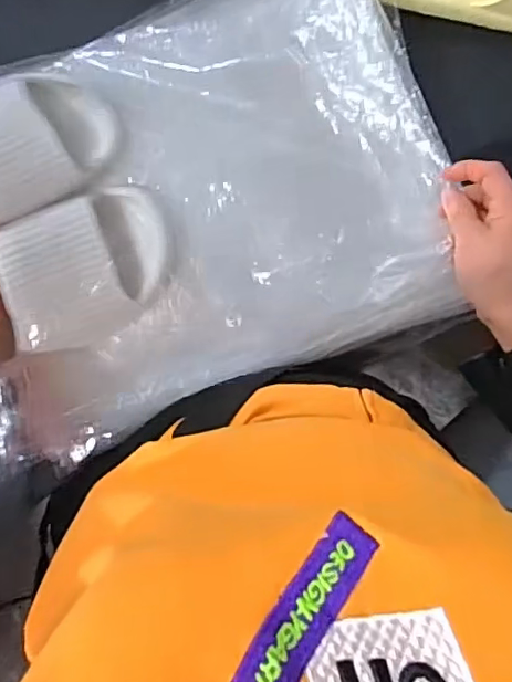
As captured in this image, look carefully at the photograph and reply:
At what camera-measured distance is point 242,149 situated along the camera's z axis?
49.3 cm

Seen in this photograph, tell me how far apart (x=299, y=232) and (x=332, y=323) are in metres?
0.080

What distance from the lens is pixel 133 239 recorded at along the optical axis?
0.481 m

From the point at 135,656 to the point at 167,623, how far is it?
0.039 ft

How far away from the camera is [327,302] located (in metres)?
0.518

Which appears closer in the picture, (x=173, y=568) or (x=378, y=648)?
(x=378, y=648)

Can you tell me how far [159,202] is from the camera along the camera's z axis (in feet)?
1.599

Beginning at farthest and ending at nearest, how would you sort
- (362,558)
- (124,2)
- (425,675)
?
(124,2) > (362,558) > (425,675)

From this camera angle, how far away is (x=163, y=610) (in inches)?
7.58

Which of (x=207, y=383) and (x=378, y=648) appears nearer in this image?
(x=378, y=648)

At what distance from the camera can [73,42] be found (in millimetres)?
484

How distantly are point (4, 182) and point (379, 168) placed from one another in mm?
297

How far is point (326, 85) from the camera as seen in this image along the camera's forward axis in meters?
0.487

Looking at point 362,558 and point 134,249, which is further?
point 134,249

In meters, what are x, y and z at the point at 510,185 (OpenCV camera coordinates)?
(0.174, -0.111, 0.437)

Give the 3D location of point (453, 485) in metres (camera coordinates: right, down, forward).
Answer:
(0.075, 0.053, 0.258)

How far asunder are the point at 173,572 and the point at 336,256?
1.151ft

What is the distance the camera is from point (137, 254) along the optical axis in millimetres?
483

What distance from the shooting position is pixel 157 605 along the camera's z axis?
7.68 inches

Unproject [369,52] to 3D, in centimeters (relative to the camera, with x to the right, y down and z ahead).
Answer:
(9.2, -23.5, 48.5)

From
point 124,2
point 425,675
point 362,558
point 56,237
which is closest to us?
point 425,675

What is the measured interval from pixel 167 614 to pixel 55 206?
13.17 inches

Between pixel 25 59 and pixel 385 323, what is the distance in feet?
1.217
